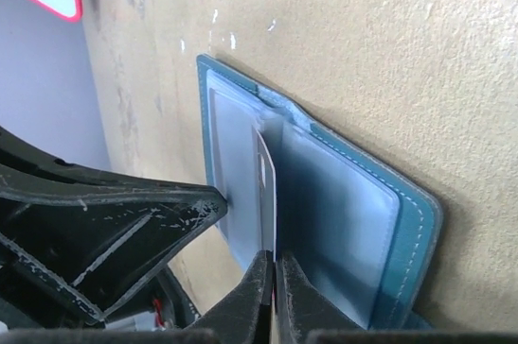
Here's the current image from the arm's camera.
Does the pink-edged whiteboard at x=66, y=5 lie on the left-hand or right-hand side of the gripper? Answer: Left
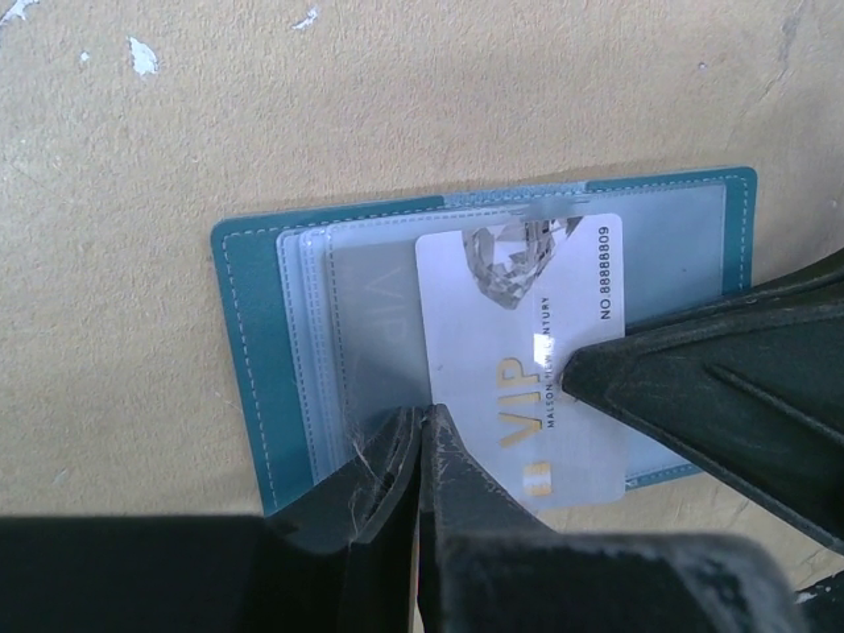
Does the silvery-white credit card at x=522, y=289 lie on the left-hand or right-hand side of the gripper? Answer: Right
